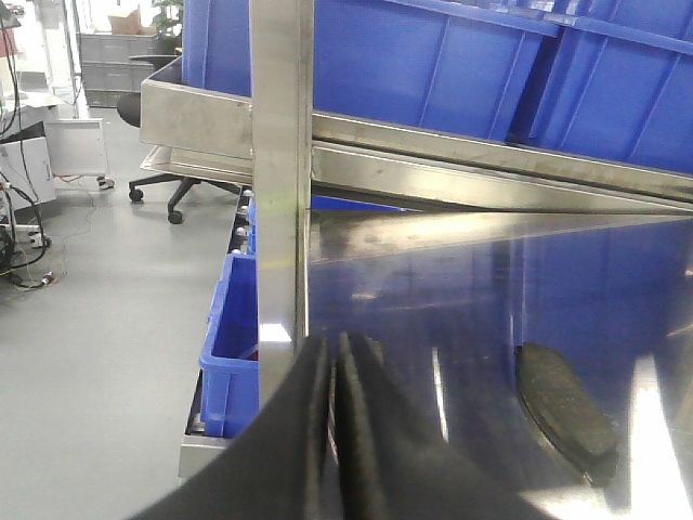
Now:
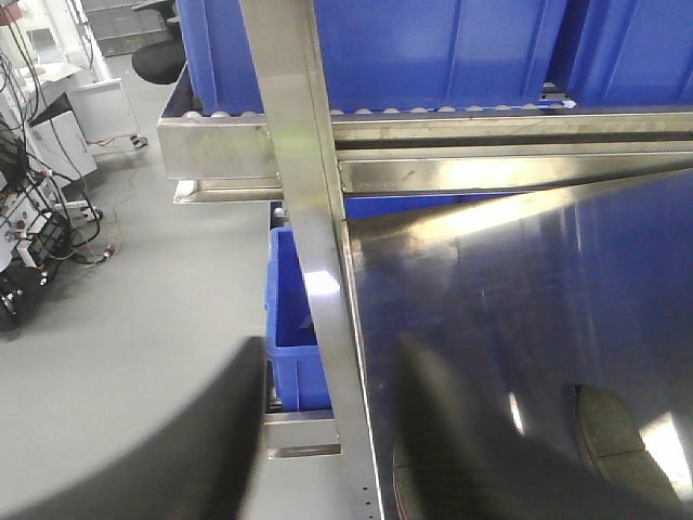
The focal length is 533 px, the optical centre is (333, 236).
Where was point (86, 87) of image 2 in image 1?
[64, 120]
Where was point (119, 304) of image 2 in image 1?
[46, 331]
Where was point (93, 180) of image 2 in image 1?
[49, 210]
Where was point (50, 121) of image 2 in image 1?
[20, 142]
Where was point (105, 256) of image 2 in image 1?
[43, 282]
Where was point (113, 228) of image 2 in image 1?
[58, 257]
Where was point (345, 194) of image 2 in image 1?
[313, 183]
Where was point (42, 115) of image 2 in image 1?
[14, 136]
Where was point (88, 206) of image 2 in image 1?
[37, 231]
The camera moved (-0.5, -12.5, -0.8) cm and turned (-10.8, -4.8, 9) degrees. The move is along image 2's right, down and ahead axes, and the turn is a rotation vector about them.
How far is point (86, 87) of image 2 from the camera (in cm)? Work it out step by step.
In image 1: (64, 120)
Lens distortion: small
With the camera's turn undone = (64, 120) rotated by (10.8, 4.8, -9) degrees = (83, 58)
Disparity in y = 58 − 87 = -29 px
Pixels from centre = 58 − 236 = -178 px
Depth = (focal length × move down − pixels from centre × move ahead) ÷ disparity = (533 × (-12.5) − (-178) × (-0.8)) ÷ (-29) = (-6662.5 − 142.4) ÷ (-29) = -6804.9 ÷ (-29) = 234.7 cm
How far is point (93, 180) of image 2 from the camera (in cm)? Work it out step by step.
In image 1: (49, 210)
Lens distortion: small
With the camera's turn undone = (49, 210) rotated by (10.8, 4.8, -9) degrees = (91, 152)
Disparity in y = 152 − 180 = -28 px
Pixels from centre = 152 − 236 = -84 px
Depth = (focal length × move down − pixels from centre × move ahead) ÷ disparity = (533 × (-12.5) − (-84) × (-0.8)) ÷ (-28) = (-6662.5 − 67.2) ÷ (-28) = -6729.7 ÷ (-28) = 240.3 cm
